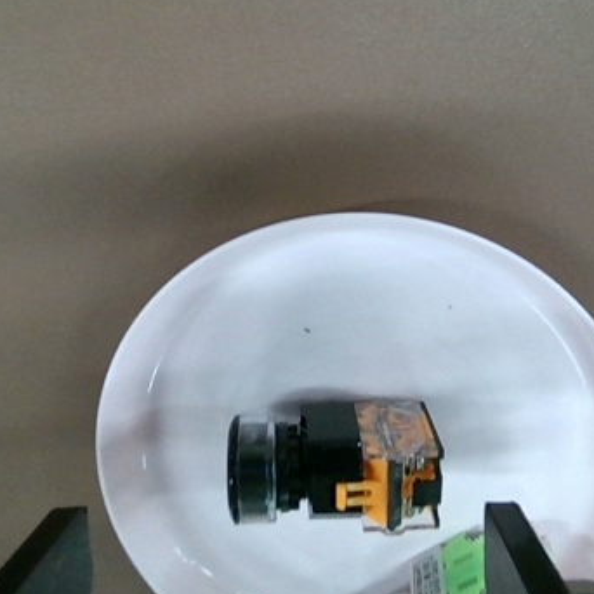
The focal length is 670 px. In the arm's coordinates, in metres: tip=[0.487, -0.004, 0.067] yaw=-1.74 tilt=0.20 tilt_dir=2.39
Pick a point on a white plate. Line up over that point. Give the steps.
White plate: at (332, 304)
Where the gripper would land: (321, 380)
Error right in the picture ≈ 0.004 m
Error up in the picture ≈ 0.028 m
Picture right, in the arm's axes = (cos(yaw), sin(yaw)) = (cos(-1.74), sin(-1.74)) = (-0.168, -0.986)
Picture up, in the arm's axes = (-sin(yaw), cos(yaw)) = (0.986, -0.168)
Move = error right × picture right + error up × picture up = 0.004 × (-0.168, -0.986) + 0.028 × (0.986, -0.168) = (0.027, -0.009) m
New position = tip + move = (0.487, -0.004) + (0.027, -0.009) = (0.514, -0.013) m
Distance to move = √(0.027² + (-0.009)²) = 0.028 m
Lined up already (within 0.02 m)? 0.028 ≥ 0.02, so no
